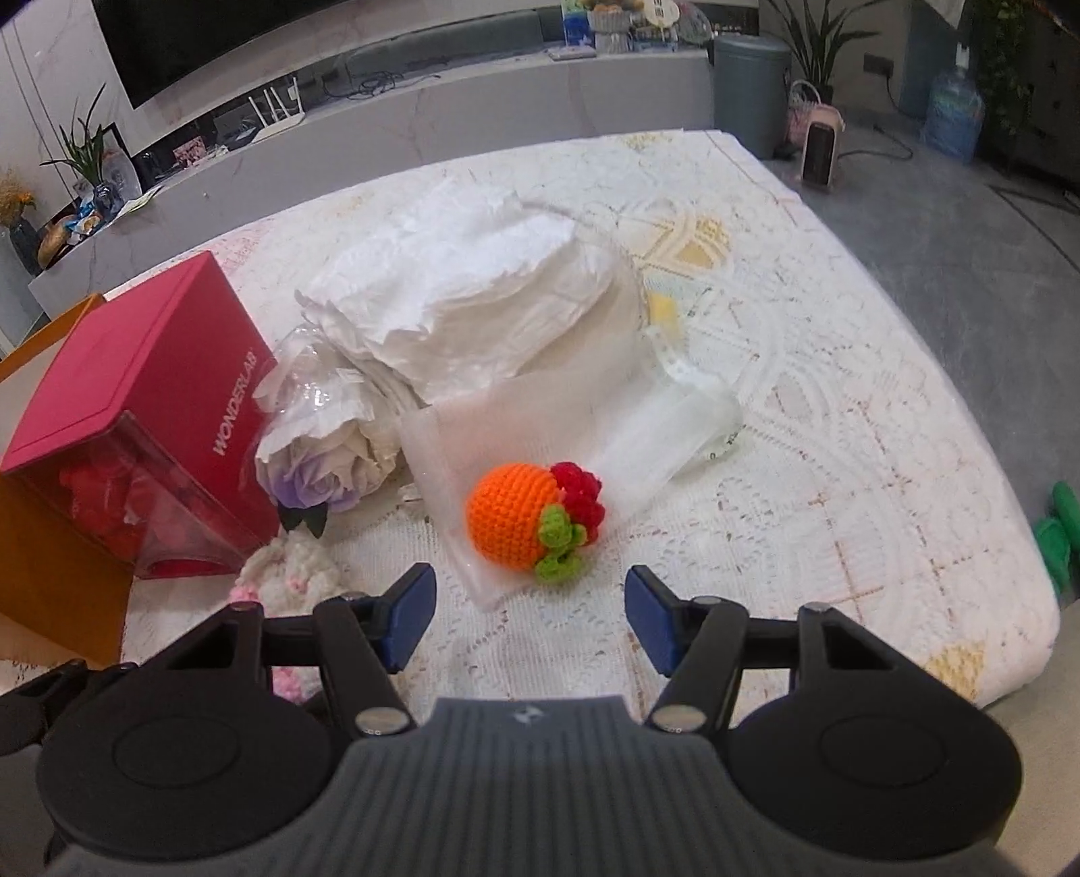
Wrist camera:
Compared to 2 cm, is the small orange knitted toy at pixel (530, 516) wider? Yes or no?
Yes.
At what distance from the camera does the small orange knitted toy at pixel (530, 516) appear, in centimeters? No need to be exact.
About 18 cm.
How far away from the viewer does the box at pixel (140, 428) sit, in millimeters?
About 145 mm.
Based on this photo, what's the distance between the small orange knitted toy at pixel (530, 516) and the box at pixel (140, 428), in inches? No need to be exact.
About 6 in.
